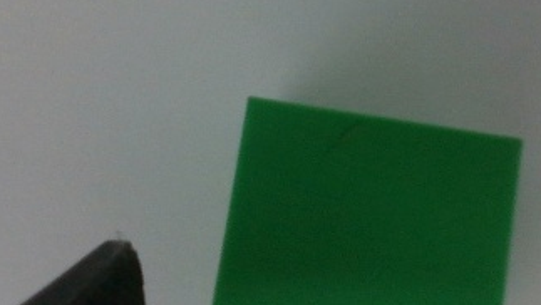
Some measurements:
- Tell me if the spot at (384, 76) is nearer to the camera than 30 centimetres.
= Yes.
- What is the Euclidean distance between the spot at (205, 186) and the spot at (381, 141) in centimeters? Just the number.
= 6
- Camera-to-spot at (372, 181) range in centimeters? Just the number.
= 14
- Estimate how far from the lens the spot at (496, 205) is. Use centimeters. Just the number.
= 14
